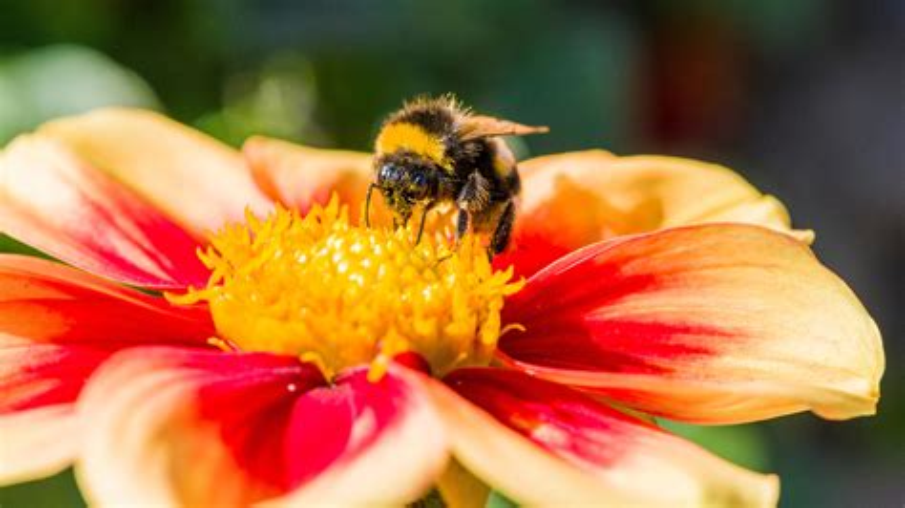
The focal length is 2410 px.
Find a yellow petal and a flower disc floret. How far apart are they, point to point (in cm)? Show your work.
Yellow petal: pixel (634, 195), depth ≈ 19.3 cm
Flower disc floret: pixel (352, 291), depth ≈ 16.8 cm
Offset in the image plane ≈ 2.3 cm
Depth offset = 19.3 − 16.8 = 2.5 cm
Distance = √(offset in the image plane² + depth offset²) = √(2.3² + 2.5²) = 3.4 cm
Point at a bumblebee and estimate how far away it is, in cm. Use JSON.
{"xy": [449, 167], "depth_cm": 18.0}
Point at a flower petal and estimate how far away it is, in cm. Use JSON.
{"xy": [699, 327], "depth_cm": 17.1}
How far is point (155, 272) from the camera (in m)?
0.185
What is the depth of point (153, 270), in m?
0.185
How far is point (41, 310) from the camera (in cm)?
16.8
